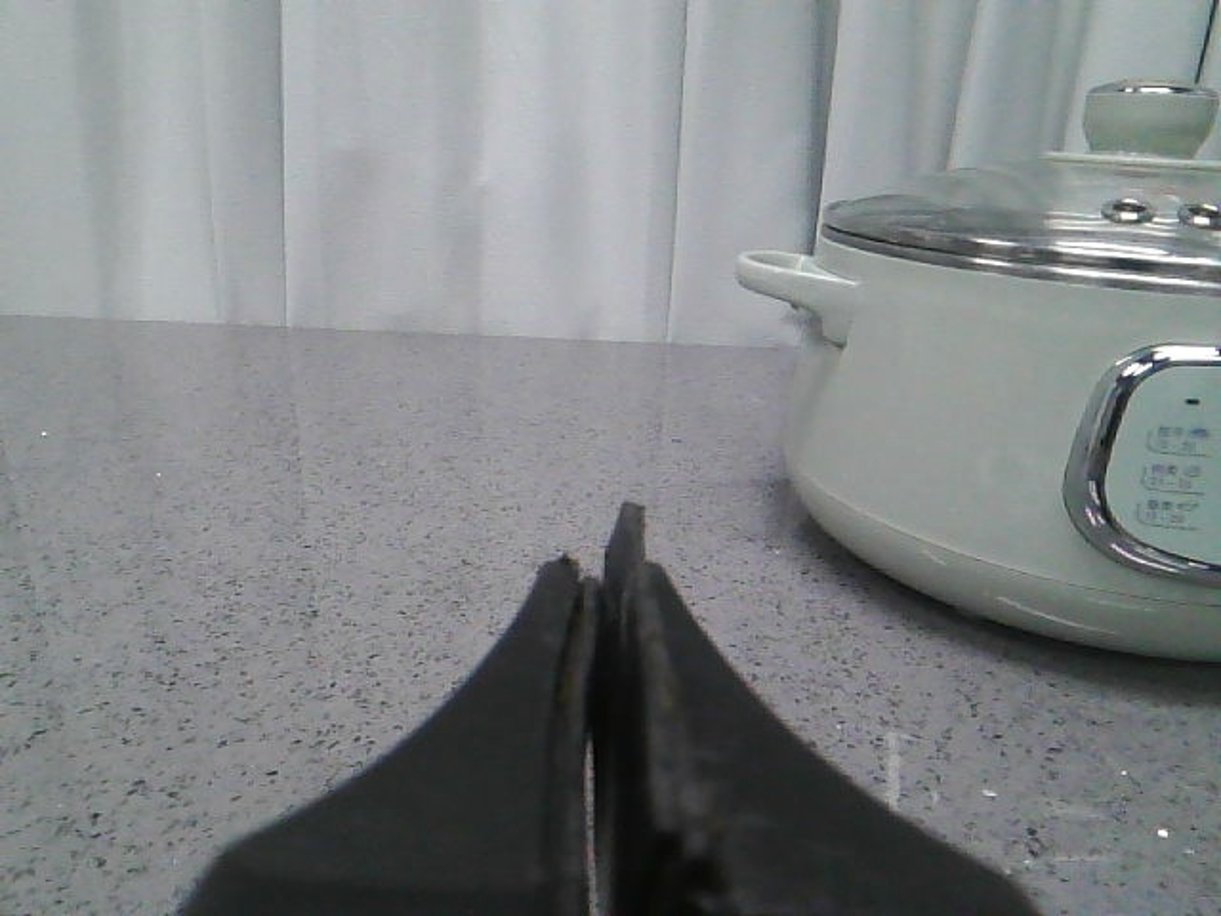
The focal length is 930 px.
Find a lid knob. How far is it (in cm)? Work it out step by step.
Location: (1134, 115)
Edges: (1148, 153), (1153, 81)
Apparent span = sqrt((1153 - 1148)^2 + (153 - 81)^2) = 72 px
Actual span: about 2.7 cm
Depth = focal length * actual span / apparent span = 930 * 2.7 / 72 = 34.9 cm
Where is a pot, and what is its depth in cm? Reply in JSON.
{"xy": [1002, 430], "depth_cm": 30.5}
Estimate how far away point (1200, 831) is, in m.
0.246
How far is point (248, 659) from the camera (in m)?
0.307
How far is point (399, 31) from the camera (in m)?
0.714
